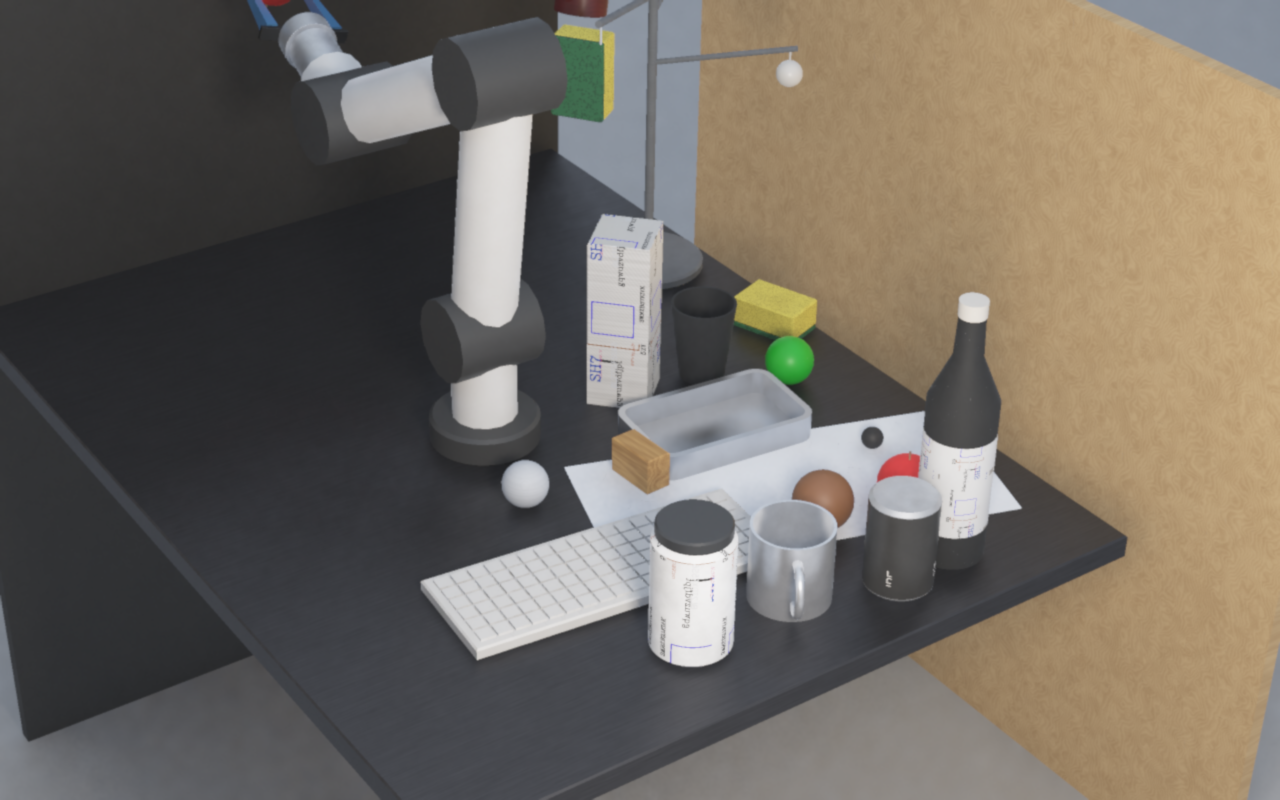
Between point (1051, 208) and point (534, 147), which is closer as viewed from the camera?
point (1051, 208)

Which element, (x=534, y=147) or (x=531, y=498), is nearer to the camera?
(x=531, y=498)

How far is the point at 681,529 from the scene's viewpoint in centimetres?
219.8

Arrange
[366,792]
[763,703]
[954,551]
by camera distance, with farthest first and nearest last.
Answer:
[366,792]
[954,551]
[763,703]

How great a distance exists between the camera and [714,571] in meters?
2.196

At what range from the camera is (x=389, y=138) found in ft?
8.379

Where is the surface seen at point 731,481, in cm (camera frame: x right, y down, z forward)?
(10.0, 8.9, 253.3)

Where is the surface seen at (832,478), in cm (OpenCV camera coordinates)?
(20.2, 8.2, 242.4)

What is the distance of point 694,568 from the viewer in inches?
86.15

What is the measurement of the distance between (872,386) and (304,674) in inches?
31.91

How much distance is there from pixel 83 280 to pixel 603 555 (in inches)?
34.80

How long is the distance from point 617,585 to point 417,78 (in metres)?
0.561

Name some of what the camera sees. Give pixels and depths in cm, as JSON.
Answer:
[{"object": "cup", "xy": [702, 332], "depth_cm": 265.4}, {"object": "block", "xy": [640, 461], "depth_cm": 249.5}]

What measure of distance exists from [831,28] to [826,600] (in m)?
1.015

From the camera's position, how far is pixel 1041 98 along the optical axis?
276.8 centimetres

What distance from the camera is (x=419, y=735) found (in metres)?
2.166

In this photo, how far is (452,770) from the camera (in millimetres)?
2125

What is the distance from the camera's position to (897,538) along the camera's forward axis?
2.310m
